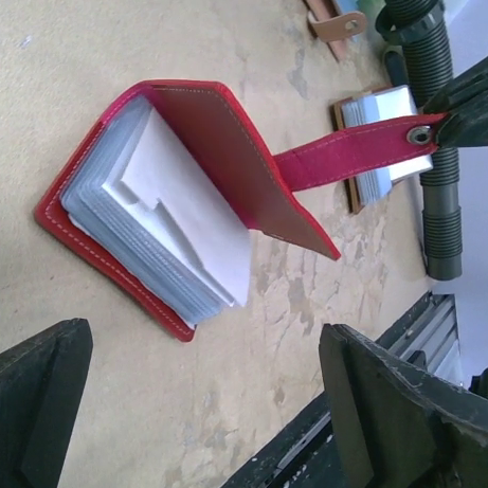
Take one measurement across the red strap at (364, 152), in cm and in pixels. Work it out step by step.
Real span ~ 1.7 cm
Edge pixels: (357, 127), (370, 169)
Span in pixels = sqrt((370 - 357)**2 + (169 - 127)**2) = 44 px
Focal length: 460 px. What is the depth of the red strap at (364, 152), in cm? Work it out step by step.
Depth = focal length * real span / span in pixels = 460 * 1.7 / 44 = 17.8 cm
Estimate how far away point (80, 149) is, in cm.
19.9
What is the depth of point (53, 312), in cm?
18.7
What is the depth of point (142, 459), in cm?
22.0
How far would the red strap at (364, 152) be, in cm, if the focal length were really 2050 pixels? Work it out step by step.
Depth = focal length * real span / span in pixels = 2050 * 1.7 / 44 = 79.2 cm
